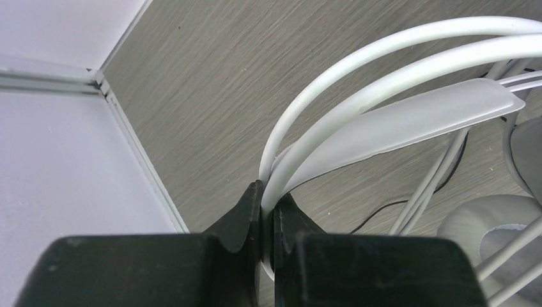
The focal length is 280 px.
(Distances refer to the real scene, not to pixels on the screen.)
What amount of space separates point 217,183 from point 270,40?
254 millimetres

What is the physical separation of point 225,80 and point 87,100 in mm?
382

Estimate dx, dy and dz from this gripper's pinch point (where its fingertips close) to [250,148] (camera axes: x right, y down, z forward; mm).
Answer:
(-31, -29, 304)

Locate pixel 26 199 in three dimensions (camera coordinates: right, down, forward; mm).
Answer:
(-391, 70, 437)

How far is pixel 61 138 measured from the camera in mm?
532

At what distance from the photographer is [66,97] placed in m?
0.586

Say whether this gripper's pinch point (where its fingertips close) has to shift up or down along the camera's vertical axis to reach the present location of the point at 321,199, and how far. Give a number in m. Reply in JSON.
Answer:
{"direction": "down", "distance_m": 0.047}

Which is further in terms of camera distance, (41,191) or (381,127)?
(41,191)

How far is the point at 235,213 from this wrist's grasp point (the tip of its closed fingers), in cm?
5.4

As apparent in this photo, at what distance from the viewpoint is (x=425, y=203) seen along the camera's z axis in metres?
0.347

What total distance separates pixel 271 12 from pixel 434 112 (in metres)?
0.369

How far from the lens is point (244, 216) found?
0.307 ft

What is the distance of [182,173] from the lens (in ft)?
1.729

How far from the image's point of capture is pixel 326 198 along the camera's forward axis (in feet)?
1.335

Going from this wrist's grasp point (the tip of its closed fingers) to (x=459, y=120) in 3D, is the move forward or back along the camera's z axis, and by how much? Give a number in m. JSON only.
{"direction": "back", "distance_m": 0.054}

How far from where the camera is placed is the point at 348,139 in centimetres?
10.5

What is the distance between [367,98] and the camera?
0.282 feet

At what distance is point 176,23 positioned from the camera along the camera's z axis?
1.593 ft

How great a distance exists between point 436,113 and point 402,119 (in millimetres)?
12

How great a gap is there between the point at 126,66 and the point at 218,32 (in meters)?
0.236

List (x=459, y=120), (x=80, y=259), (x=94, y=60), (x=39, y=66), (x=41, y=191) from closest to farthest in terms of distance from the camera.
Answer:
(x=80, y=259)
(x=459, y=120)
(x=41, y=191)
(x=39, y=66)
(x=94, y=60)

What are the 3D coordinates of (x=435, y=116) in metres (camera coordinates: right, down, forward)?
(0.059, -0.014, 0.098)

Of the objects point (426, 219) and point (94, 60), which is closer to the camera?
point (426, 219)

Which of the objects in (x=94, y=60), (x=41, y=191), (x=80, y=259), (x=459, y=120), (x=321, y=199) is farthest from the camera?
(x=94, y=60)

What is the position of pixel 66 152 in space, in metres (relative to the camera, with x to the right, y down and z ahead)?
(-0.393, -0.005, 0.524)

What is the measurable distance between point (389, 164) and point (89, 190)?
52.8cm

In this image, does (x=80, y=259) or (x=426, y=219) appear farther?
(x=426, y=219)
